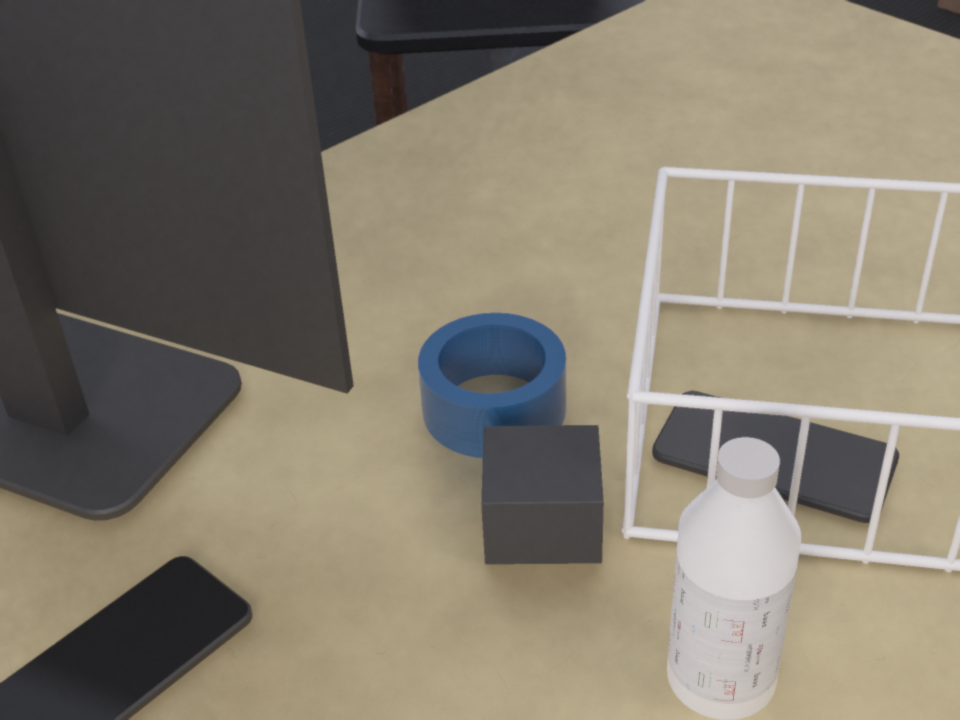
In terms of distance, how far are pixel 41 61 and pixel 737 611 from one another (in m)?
0.49

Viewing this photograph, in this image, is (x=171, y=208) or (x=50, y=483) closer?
(x=171, y=208)

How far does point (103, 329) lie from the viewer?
1008 mm

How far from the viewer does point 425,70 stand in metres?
2.68

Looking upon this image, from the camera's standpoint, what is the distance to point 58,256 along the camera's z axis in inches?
32.86

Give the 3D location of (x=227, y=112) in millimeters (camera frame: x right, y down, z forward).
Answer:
(-136, -134, 691)

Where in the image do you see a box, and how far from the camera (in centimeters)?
[542,495], 78.4 centimeters

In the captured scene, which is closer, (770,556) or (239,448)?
(770,556)

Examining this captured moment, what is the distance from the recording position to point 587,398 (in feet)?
3.07

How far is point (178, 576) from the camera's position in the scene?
2.657ft

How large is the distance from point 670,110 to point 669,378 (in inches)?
15.97

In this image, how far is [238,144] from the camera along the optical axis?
27.62 inches

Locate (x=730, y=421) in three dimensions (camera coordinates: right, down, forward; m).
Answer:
(0.176, 0.043, 0.898)

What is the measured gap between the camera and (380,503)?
86.3 centimetres

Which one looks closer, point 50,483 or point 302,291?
point 302,291

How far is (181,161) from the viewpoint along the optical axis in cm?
73.0

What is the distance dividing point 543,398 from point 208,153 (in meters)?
0.29

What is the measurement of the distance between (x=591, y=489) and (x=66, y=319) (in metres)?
0.47
